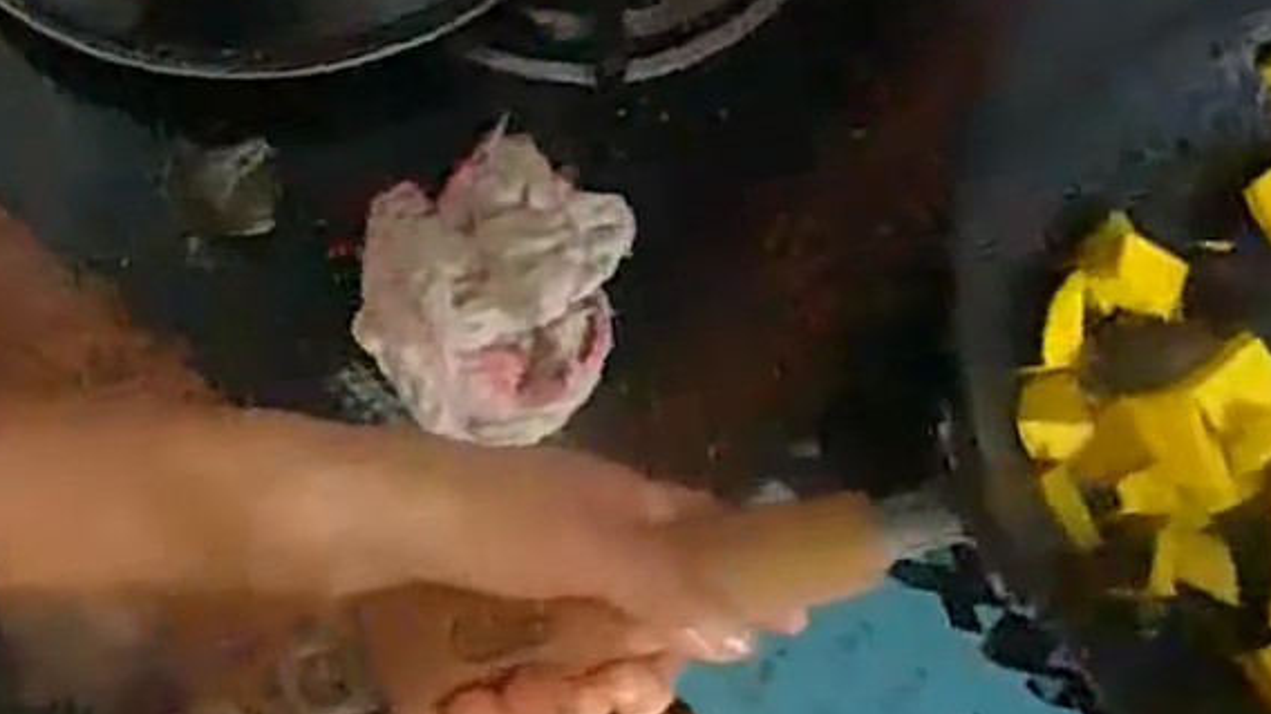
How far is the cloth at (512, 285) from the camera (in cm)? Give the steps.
Edges: (500, 124), (497, 447)
Actual size ≈ 12.6 cm
Apparent size = √((500 - 497)² + (447 - 124)²) = 323 px
Focal length ≈ 1480 px
Distance = focal length · actual size / apparent size = 1480 · 12.6 / 323 = 57.7 cm
